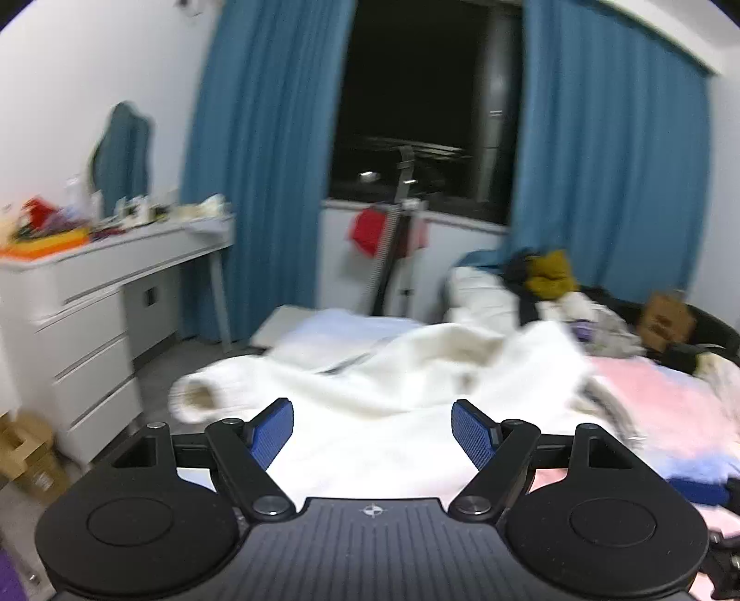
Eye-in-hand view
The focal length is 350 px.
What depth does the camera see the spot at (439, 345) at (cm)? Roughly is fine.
The camera is 54 centimeters from the spot at (439, 345).
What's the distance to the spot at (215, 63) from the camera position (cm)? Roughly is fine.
It's about 149 centimeters away.
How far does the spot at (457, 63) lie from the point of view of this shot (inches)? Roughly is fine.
Its depth is about 63 inches.
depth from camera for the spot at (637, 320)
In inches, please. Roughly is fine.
67 inches or so.
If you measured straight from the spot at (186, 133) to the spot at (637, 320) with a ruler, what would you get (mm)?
My estimate is 2934 millimeters.
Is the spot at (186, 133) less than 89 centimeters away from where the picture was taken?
no
